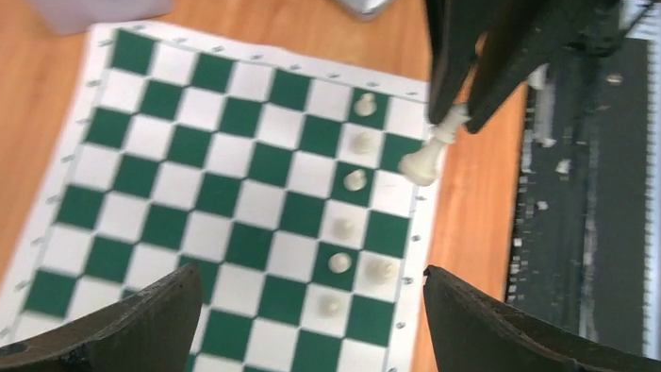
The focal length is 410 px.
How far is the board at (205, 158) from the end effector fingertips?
approximately 242 millimetres
